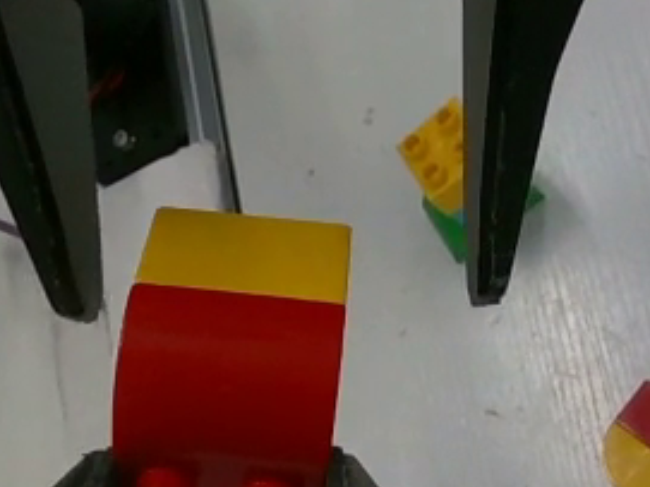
<question>If this photo were printed on thin paper and held up to a light, would the yellow brick at pixel 197,248 look to the left or right of the yellow lego at pixel 432,152 when seen from the back? Answer in JSON.</question>
<answer>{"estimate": "right"}</answer>
<question>Could the gripper sweep through the whole left half of the photo and hit the yellow brick at pixel 197,248? Answer in JSON.</question>
<answer>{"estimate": "yes"}</answer>
<question>Which of the yellow lego at pixel 432,152 or the yellow brick at pixel 197,248 could the wrist camera touch with a longer straight move? Answer in JSON.</question>
<answer>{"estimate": "the yellow lego"}</answer>
<question>Suppose you tipped the photo onto its side so its top edge faced right. Which of the yellow lego at pixel 432,152 or the yellow brick at pixel 197,248 would sit nearer the right edge? Answer in JSON.</question>
<answer>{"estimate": "the yellow lego"}</answer>
<question>If a flash went off at the camera, which object would its light reach first, the yellow brick at pixel 197,248 or the yellow lego at pixel 432,152? Answer in JSON.</question>
<answer>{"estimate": "the yellow brick"}</answer>
